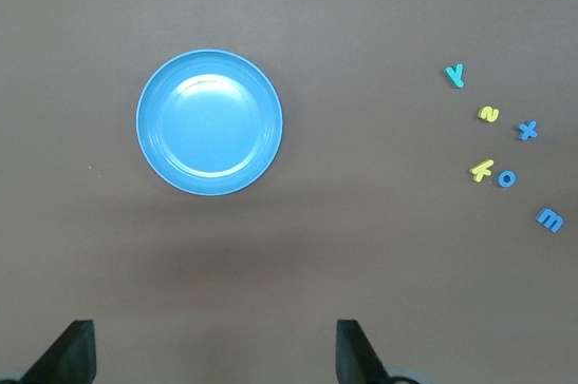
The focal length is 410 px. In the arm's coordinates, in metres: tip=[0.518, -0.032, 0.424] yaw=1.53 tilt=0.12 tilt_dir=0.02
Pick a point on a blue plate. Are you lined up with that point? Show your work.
Blue plate: at (208, 111)
Where the gripper would land: (233, 156)
Offset right in the picture ≈ -0.033 m
Offset up in the picture ≈ 0.065 m
Picture right, in the arm's axes = (cos(yaw), sin(yaw)) = (cos(1.53), sin(1.53)) = (0.041, 0.999)
Picture up, in the arm's axes = (-sin(yaw), cos(yaw)) = (-0.999, 0.041)
Move = offset right · picture right + offset up · picture up = -0.033 · (0.041, 0.999) + 0.065 · (-0.999, 0.041) = (-0.066, -0.030) m
Target = tip + move = (0.518, -0.032) + (-0.066, -0.030) = (0.452, -0.062) m
Distance to move = √((-0.066)² + (-0.030)²) = 0.072 m
Lined up (within 0.02 m)? 0.072 ≥ 0.02, so no
